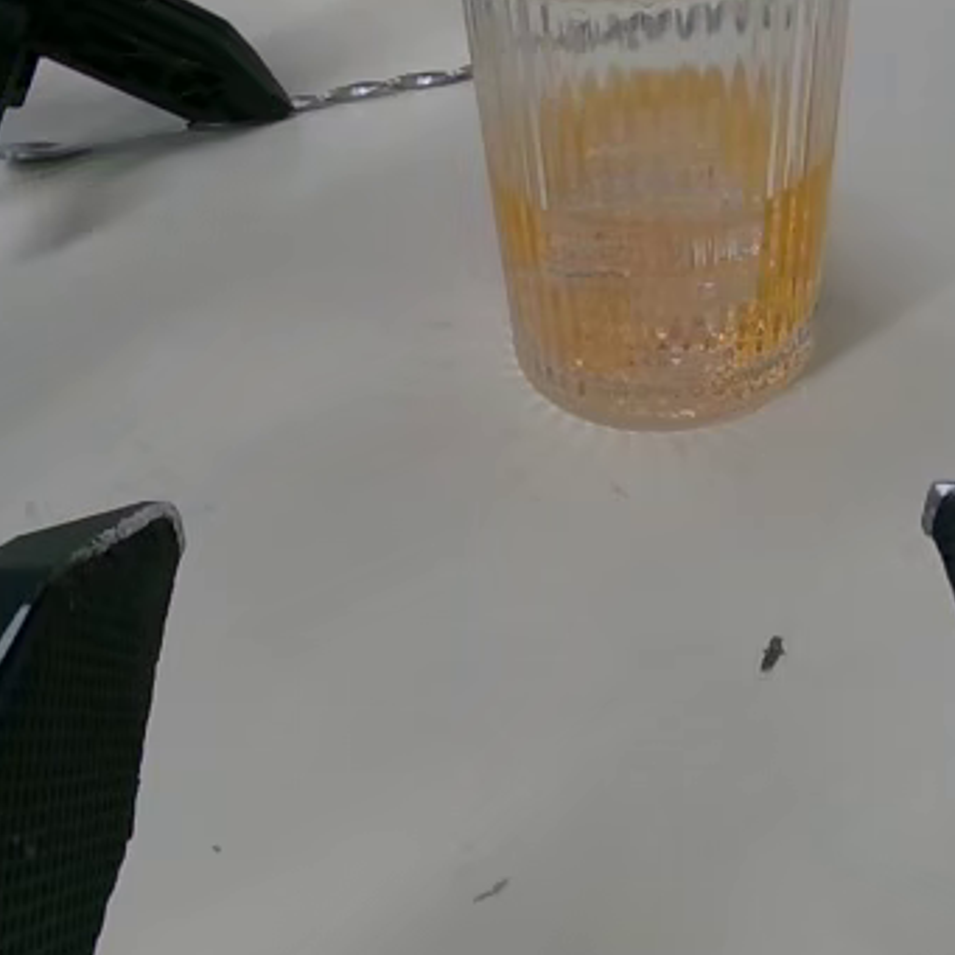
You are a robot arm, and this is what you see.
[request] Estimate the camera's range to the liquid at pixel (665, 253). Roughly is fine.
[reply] 20 cm
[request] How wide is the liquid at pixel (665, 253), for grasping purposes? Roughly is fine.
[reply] 6 cm
